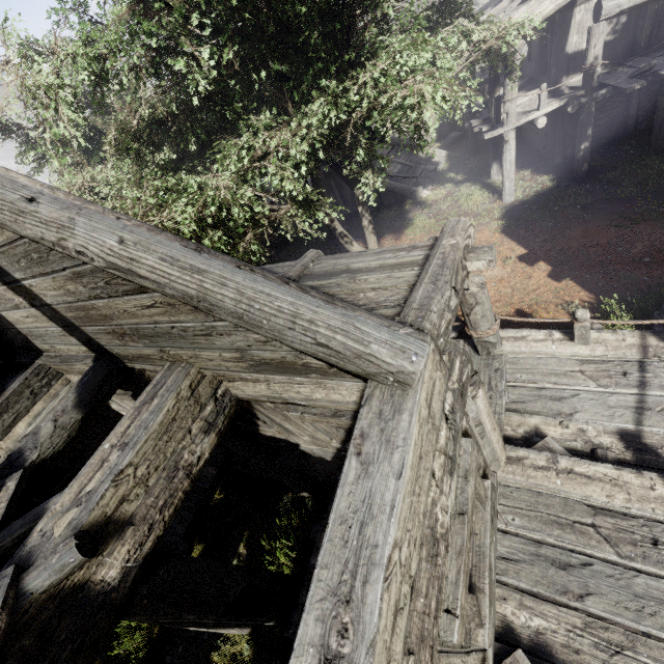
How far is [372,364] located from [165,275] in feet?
4.93

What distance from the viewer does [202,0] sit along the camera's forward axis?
5.47m

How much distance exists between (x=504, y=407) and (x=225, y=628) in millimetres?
5897

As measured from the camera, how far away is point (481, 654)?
10.1 feet

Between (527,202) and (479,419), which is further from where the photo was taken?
(527,202)

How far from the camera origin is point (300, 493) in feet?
25.5

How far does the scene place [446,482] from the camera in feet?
7.19

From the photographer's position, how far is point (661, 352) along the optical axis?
4656mm

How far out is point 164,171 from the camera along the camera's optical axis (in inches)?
368

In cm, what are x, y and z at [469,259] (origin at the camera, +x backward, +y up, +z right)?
(-348, 76, 144)

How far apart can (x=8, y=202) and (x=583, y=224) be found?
44.3 ft

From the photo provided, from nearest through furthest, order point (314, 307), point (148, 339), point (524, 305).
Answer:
point (314, 307)
point (148, 339)
point (524, 305)

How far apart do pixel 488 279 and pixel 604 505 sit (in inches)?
319

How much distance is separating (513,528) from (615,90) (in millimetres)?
14032

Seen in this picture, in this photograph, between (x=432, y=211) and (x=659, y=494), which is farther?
(x=432, y=211)

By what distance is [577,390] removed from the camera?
4875mm

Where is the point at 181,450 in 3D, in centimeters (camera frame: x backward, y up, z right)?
(-334, -119, -152)

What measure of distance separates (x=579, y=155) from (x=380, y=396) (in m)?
14.6

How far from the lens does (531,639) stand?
130 inches

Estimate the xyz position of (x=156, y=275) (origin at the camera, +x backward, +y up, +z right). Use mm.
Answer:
(-2238, 381, -1186)

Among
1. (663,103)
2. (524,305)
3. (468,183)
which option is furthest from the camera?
(468,183)

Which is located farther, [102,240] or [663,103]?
[663,103]

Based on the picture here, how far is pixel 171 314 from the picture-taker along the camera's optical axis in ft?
9.43
